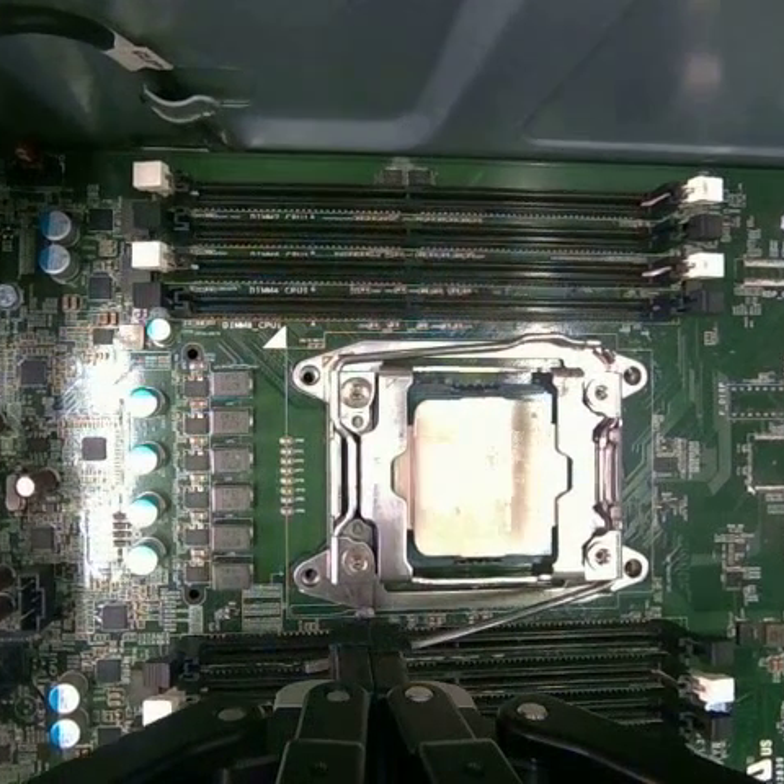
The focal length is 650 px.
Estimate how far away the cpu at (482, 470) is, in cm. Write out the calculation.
True size: about 4.5 cm
Edge pixels: (478, 396), (487, 558)
Size in the image = sqrt((487 - 478)^2 + (558 - 396)^2) = 162 px
Depth = focal length * true size / size in the image = 650 * 4.5 / 162 = 18.1 cm
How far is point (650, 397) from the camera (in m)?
0.191
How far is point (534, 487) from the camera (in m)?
0.180
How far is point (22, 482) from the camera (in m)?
0.165
